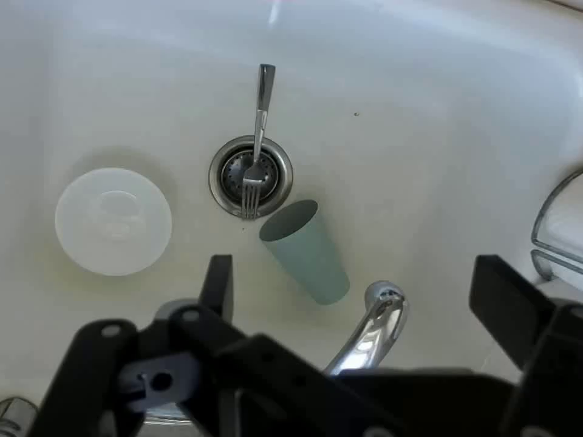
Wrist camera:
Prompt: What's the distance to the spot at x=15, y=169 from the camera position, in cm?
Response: 49.1 cm

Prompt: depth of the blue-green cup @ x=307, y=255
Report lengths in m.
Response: 0.574 m

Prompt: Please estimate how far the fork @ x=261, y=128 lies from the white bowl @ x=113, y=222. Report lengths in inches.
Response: 8.8 in

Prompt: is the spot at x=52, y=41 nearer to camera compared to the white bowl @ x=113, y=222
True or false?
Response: true

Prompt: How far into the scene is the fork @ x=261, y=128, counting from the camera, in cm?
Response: 57.5 cm

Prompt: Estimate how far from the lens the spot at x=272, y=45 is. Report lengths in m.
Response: 0.522 m

